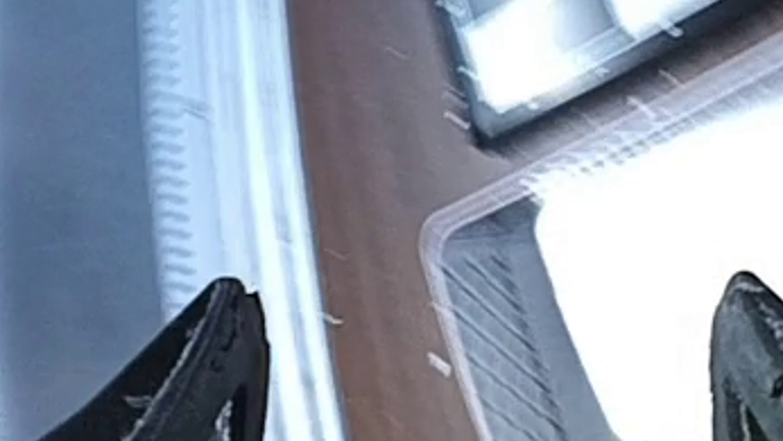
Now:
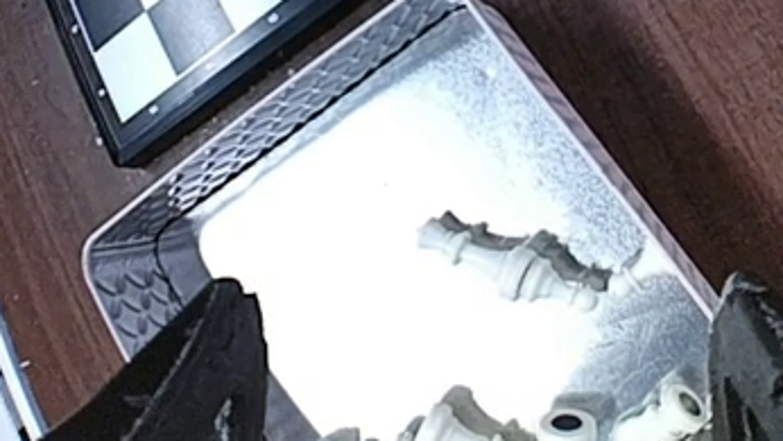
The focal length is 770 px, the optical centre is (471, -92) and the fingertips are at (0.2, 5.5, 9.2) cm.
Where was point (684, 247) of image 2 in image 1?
out of view
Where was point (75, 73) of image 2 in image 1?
[438, 48]
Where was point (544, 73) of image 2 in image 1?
out of view
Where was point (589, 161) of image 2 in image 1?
out of view
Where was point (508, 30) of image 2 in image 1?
out of view
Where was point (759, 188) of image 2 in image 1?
out of view
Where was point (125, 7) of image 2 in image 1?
out of view
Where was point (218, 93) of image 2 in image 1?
[590, 90]
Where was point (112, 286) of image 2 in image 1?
[452, 268]
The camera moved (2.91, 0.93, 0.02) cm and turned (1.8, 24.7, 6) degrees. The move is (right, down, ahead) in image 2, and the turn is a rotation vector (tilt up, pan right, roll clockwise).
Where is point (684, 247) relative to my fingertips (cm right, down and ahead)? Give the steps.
Match in image 1: out of view, so can't triangulate
Depth by eye ≈ 22.9 cm
Right of the camera ≈ 7.0 cm
Down from the camera ≈ 11.1 cm
From the fingertips = (right, down, depth) − fingertips = (7.0, 11.1, 22.9) − (0.2, 5.5, 9.2) = (6.8, 5.6, 13.7) cm
Between the fingers? no
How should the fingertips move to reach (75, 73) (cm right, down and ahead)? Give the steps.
Match in image 1: (438, 48)
Lens distortion: too large to triangulate
Depth by eye ≈ 28.6 cm
Right of the camera ≈ -16.4 cm
Down from the camera ≈ 6.9 cm
From the fingertips = (right, down, depth) − fingertips = (-16.4, 6.9, 28.6) − (0.2, 5.5, 9.2) = (-16.6, 1.4, 19.4) cm
Between the fingers? no
